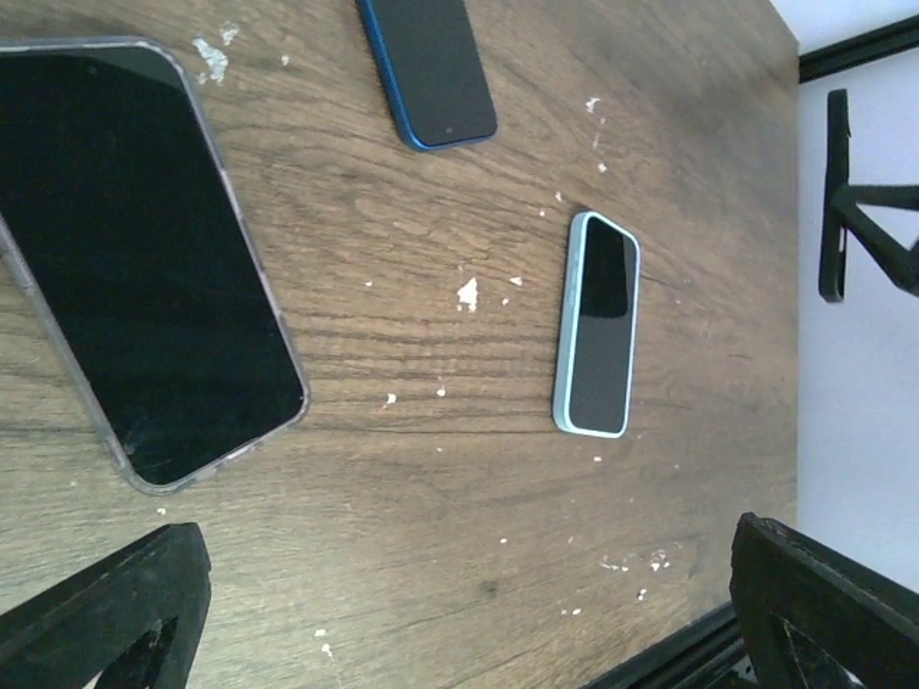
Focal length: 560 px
For the blue phone located at (422, 42) to reach the phone case located at (15, 259), which vertical direction in the image does it need to move?
Down.
Seen from the wrist camera, is moving the phone case located at (15, 259) toward the blue phone located at (422, 42) a move to the right or to the left?
Right.
Suppose the phone case located at (15, 259) doesn't move. Would the blue phone located at (422, 42) have to travel farther from the camera or closer to the camera to reach it?
Closer.
